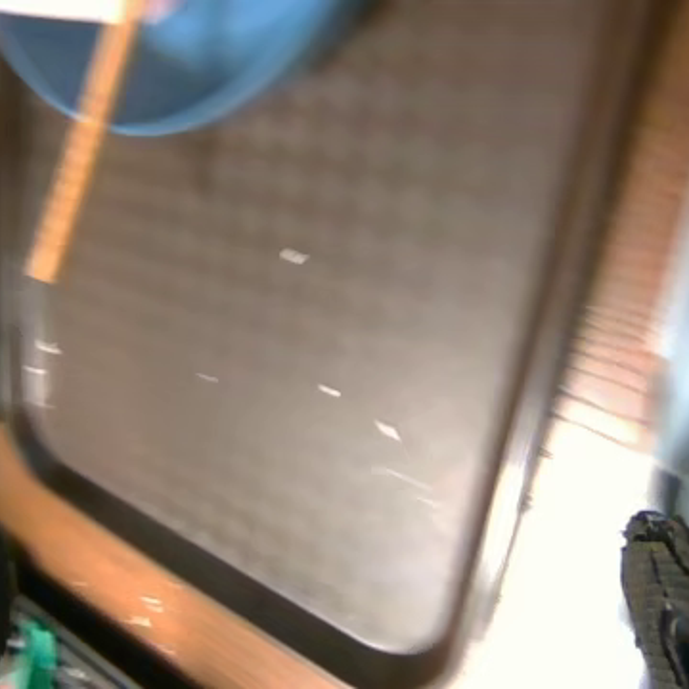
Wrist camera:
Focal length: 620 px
fingers to the wooden chopstick located at (111, 50) forward along the gripper's axis (meters) ... 0.166
lateral move to align with the wooden chopstick located at (111, 50) (meters; count right as positive) ... -0.068
Hand cam up/down from the tool axis for the wooden chopstick located at (111, 50) ... up
